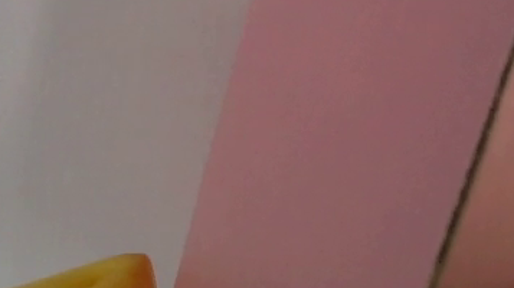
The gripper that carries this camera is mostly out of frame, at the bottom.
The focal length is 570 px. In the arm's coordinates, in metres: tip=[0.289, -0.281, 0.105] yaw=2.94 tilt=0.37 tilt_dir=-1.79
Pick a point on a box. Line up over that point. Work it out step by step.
Box: at (408, 85)
Where the gripper would land: (341, 280)
Offset right in the image ≈ 0.007 m
Offset up in the image ≈ 0.035 m
Image right, in the arm's axes = (cos(yaw), sin(yaw)) = (cos(2.94), sin(2.94)) = (-0.980, 0.200)
Image up, in the arm's axes = (-sin(yaw), cos(yaw)) = (-0.200, -0.980)
Move = offset right * image right + offset up * image up = 0.007 * (-0.980, 0.200) + 0.035 * (-0.200, -0.980) = (-0.014, -0.033) m
Goal = tip + move = (0.289, -0.281) + (-0.014, -0.033) = (0.275, -0.314) m
Distance to move = sqrt((-0.014)^2 + (-0.033)^2) = 0.036 m
Lined up to begin with (within 0.02 m)? 0.036 >= 0.02, so no
